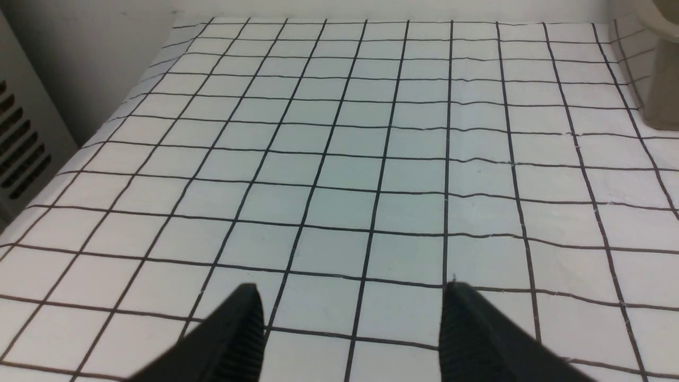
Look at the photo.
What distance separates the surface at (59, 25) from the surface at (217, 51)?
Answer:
30.8 cm.
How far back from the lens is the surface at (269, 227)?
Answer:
32.8 cm.
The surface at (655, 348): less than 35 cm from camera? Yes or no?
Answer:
Yes.
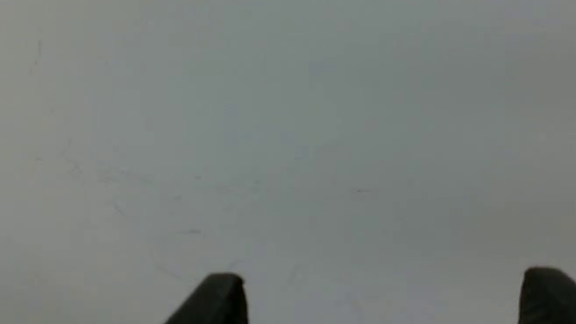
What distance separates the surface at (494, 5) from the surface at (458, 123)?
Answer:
5.5 cm.
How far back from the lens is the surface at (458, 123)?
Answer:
32.0 cm.
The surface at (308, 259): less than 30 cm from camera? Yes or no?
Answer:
No.
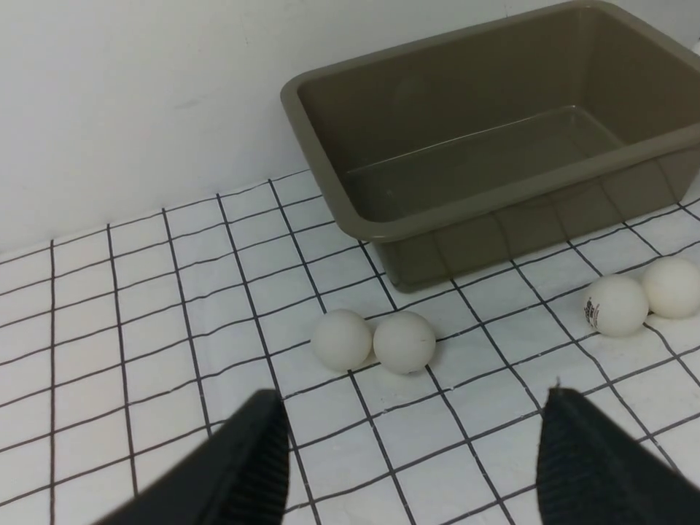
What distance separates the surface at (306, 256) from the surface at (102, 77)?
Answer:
20.3 cm.
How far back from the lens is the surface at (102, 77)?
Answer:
51.7 cm.
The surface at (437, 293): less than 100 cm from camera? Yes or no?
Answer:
Yes.
